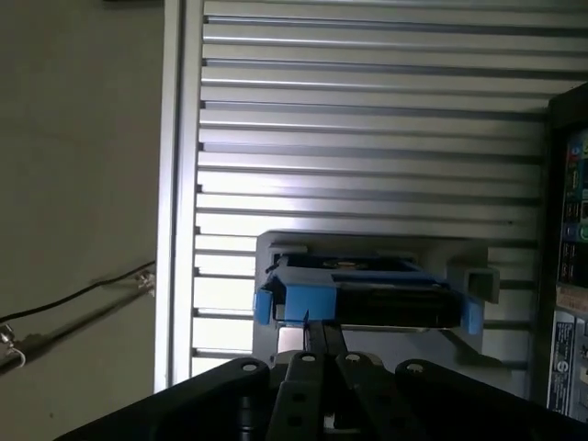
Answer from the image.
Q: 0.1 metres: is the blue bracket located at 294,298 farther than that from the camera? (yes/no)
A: Yes
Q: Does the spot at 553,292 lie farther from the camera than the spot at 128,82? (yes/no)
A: No
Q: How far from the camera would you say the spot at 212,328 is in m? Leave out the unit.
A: 0.348
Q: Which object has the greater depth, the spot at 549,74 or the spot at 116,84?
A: spot at 116,84
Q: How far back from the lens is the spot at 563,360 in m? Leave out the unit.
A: 0.322
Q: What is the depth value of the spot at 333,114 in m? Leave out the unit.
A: 0.340
